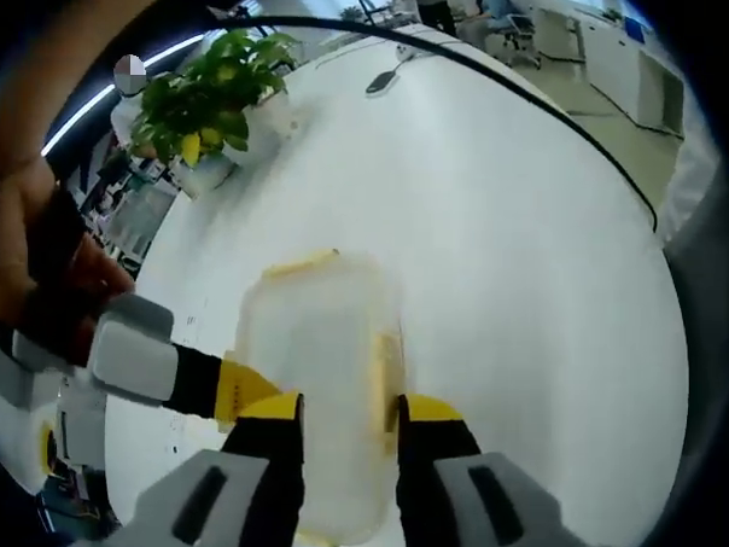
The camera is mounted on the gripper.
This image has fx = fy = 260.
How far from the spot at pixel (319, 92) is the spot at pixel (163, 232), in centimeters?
70.1 cm.
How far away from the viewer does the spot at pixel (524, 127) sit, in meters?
0.239 m.
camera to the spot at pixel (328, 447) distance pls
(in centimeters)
16.8 cm.
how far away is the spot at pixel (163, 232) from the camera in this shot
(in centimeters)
67.7 cm.
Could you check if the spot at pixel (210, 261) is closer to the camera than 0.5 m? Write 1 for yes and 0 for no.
1
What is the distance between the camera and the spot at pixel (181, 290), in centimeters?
39.5 cm.
